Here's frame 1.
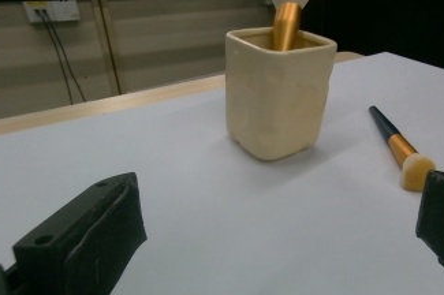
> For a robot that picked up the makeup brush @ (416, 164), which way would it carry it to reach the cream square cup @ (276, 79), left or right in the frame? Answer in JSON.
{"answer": "left"}
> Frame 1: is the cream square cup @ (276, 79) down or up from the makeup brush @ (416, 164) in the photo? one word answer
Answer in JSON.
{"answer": "up"}
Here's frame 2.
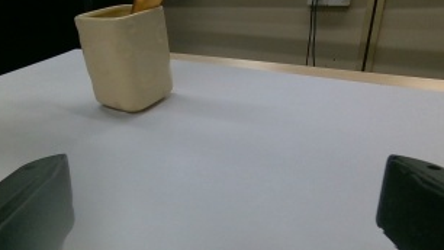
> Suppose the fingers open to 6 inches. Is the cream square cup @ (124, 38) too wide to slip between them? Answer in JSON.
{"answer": false}
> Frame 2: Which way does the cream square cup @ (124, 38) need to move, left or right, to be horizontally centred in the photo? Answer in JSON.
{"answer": "right"}
